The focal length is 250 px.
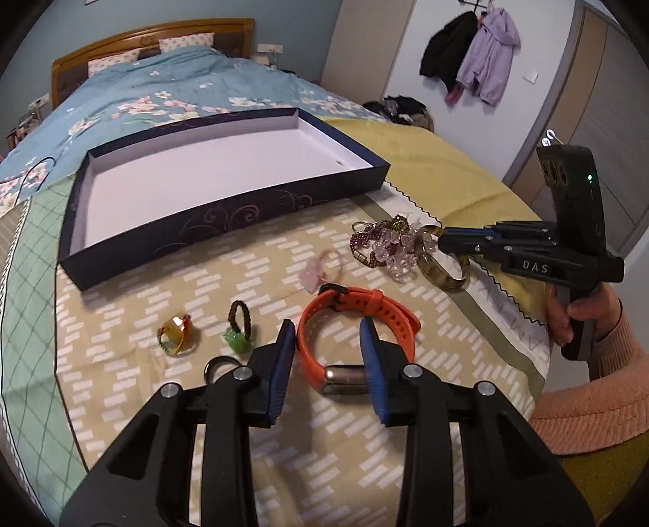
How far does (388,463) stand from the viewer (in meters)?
0.100

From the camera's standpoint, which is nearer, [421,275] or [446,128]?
[421,275]

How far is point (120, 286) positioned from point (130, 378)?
67 mm

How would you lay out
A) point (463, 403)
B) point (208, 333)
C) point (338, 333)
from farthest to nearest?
point (338, 333)
point (208, 333)
point (463, 403)

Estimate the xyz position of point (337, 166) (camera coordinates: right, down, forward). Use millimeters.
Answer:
(13, -114, 285)

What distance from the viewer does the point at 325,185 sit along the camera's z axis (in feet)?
0.707

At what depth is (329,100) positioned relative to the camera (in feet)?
2.782

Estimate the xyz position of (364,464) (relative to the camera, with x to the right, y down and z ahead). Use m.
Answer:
(0.020, 0.107, 0.099)

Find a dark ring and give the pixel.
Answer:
(217,363)

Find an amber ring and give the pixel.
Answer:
(176, 333)

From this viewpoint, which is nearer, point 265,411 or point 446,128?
point 265,411

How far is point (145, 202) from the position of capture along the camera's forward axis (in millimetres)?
179

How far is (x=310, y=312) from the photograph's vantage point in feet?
0.480

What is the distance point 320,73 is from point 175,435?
9.765ft

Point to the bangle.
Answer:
[446,280]

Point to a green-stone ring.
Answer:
(237, 333)

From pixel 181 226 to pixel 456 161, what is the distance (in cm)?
49.5

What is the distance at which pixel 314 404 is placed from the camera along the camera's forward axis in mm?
118

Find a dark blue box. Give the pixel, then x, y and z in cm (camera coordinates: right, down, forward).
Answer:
(203,218), at (-8.6, -3.0, 15.8)

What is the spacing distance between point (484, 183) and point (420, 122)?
138.8 centimetres

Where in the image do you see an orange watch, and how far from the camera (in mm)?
(390, 315), 154 mm

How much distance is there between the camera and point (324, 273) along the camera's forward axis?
178 millimetres

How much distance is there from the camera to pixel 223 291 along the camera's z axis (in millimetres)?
149
